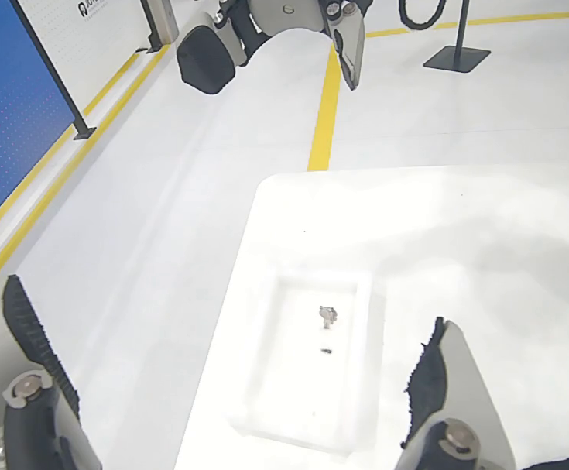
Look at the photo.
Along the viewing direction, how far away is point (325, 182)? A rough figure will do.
79 cm.
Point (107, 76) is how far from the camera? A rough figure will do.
299 cm.
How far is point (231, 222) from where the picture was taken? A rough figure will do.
172 cm.
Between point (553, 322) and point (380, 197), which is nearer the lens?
Point (553, 322).
